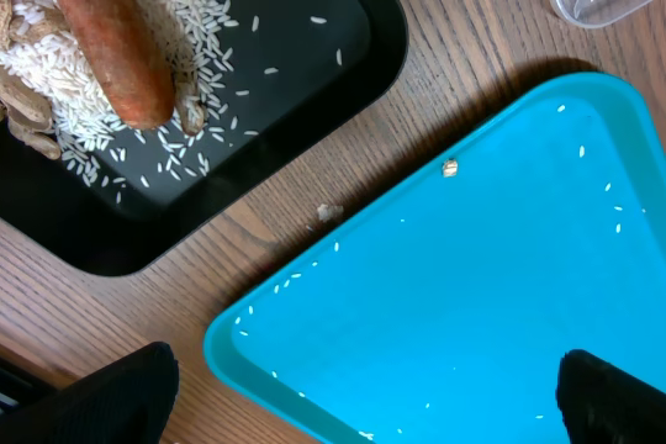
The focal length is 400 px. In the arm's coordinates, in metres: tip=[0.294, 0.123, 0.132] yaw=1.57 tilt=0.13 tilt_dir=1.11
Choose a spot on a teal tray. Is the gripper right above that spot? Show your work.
Teal tray: pixel (396, 343)
Spot straight below the gripper: (336, 157)
Offset right in the image: about 0.039 m
Offset up in the image: about -0.141 m
Image right, in the arm's axes = (cos(yaw), sin(yaw)) = (cos(1.57), sin(1.57)) = (0.001, 1.000)
Image up, in the arm's axes = (-sin(yaw), cos(yaw)) = (-1.000, 0.001)
Move = offset right * image right + offset up * image up = 0.039 * (0.001, 1.000) + (-0.141) * (-1.000, 0.001) = (0.141, 0.039) m
Goal = tip + move = (0.294, 0.123) + (0.141, 0.039) = (0.435, 0.162) m
Distance to move = sqrt(0.141^2 + 0.039^2) = 0.146 m
Lined up (within 0.02 m)? 0.146 >= 0.02, so no
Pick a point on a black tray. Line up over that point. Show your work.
Black tray: pixel (105, 236)
Spot straight below the gripper: (336, 157)
Offset right in the image: about -0.121 m
Offset up in the image: about -0.032 m
Image right, in the arm's axes = (cos(yaw), sin(yaw)) = (cos(1.57), sin(1.57)) = (0.001, 1.000)
Image up, in the arm's axes = (-sin(yaw), cos(yaw)) = (-1.000, 0.001)
Move = offset right * image right + offset up * image up = -0.121 * (0.001, 1.000) + (-0.032) * (-1.000, 0.001) = (0.032, -0.121) m
Goal = tip + move = (0.294, 0.123) + (0.032, -0.121) = (0.326, 0.002) m
Distance to move = sqrt(0.032^2 + (-0.121)^2) = 0.125 m
Already lined up (within 0.02 m)? 0.125 >= 0.02, so no
